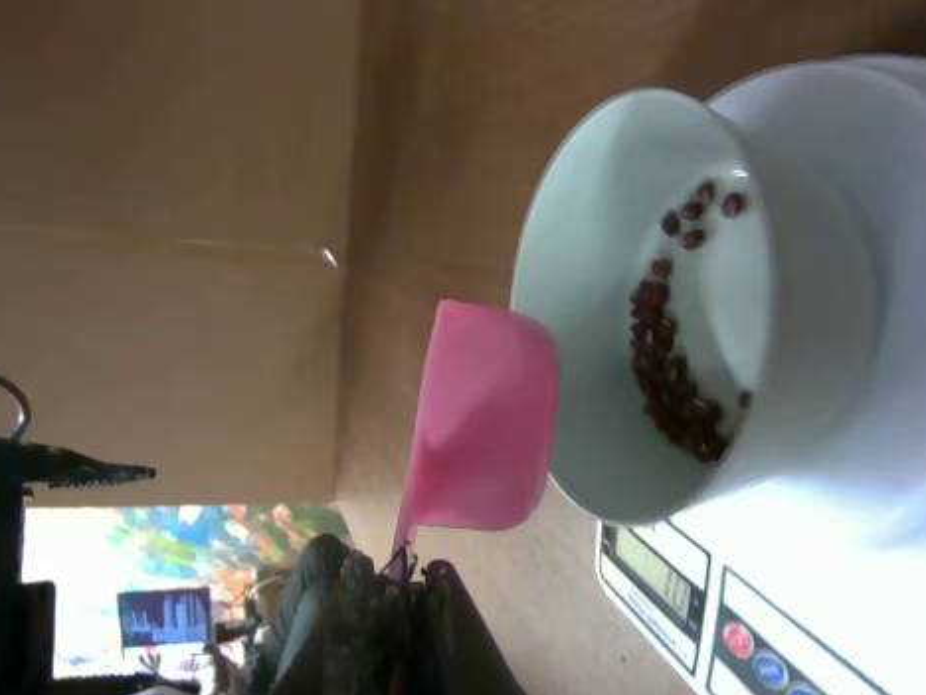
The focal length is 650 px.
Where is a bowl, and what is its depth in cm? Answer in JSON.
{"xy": [770, 303], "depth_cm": 12.9}
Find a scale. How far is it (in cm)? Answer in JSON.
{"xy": [828, 593], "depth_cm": 18.4}
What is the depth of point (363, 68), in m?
0.88
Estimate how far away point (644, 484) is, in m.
0.20
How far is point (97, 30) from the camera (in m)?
0.83
